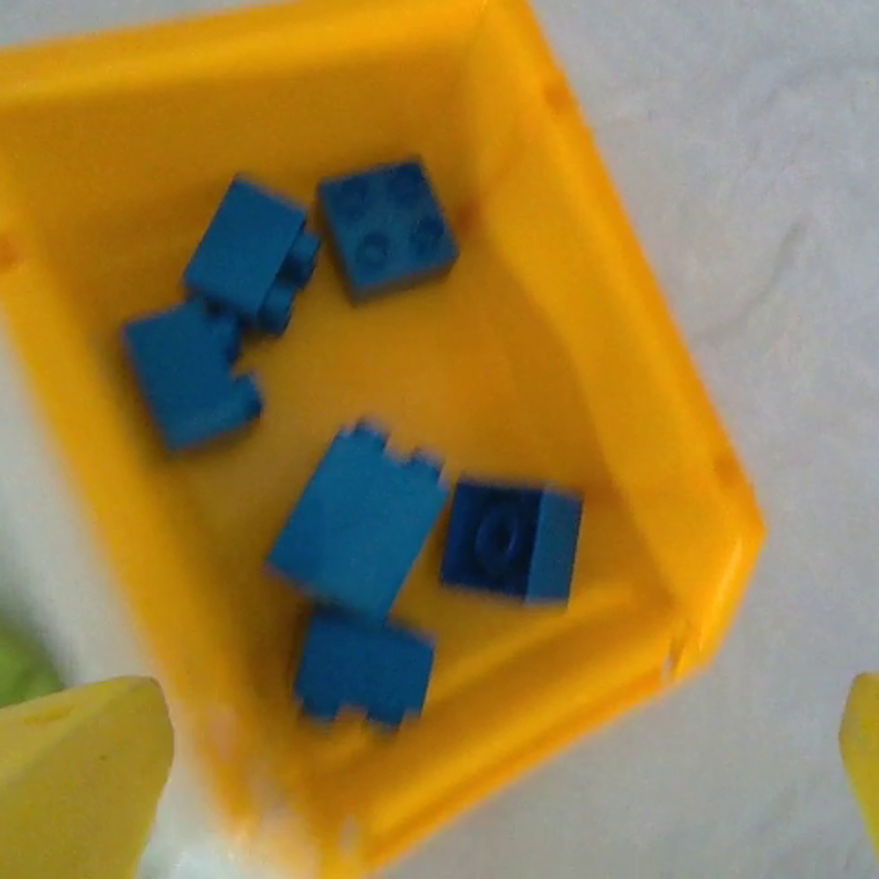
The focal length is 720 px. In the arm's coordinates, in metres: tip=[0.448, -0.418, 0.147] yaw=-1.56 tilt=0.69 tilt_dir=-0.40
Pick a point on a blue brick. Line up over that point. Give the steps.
Blue brick: pixel (392, 238)
Where the gripper would land: (391, 646)
Offset right in the picture ≈ 0.000 m
Offset up in the picture ≈ 0.108 m
Picture right, in the arm's axes = (cos(yaw), sin(yaw)) = (cos(-1.56), sin(-1.56)) = (0.011, -1.000)
Picture up, in the arm's axes = (-sin(yaw), cos(yaw)) = (1.000, 0.011)
Move = offset right × picture right + offset up × picture up = 0.000 × (0.011, -1.000) + 0.108 × (1.000, 0.011) = (0.108, 0.001) m
Goal = tip + move = (0.448, -0.418) + (0.108, 0.001) = (0.556, -0.417) m
Length of the move = √(0.108² + 0.001²) = 0.108 m
Already lined up (within 0.02 m)? 0.108 ≥ 0.02, so no
